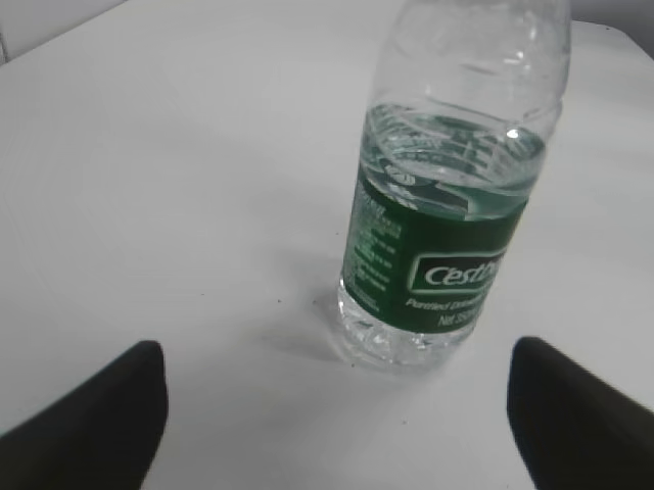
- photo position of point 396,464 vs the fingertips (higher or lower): lower
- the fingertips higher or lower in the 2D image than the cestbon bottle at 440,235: lower
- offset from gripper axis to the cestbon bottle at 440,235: right: 3.3 cm, then up: 1.6 cm
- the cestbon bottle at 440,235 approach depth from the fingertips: 5.0 cm
